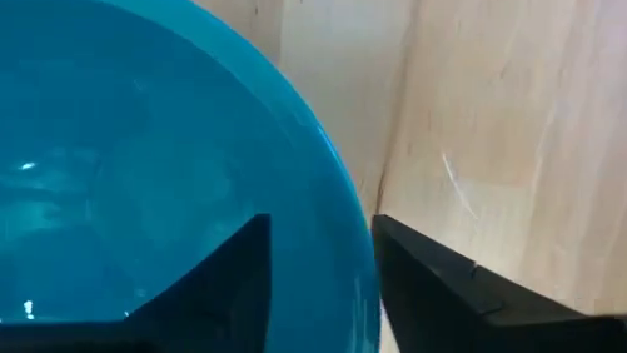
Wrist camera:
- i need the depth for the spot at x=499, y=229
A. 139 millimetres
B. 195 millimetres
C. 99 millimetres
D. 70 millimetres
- A
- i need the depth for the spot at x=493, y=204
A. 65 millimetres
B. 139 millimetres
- B
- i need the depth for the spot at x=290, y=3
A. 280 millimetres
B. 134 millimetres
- B
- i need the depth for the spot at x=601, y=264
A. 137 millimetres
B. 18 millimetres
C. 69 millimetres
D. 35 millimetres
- A
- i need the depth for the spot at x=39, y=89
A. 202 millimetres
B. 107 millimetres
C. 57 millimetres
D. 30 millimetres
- B
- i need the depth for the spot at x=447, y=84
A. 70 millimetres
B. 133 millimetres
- B
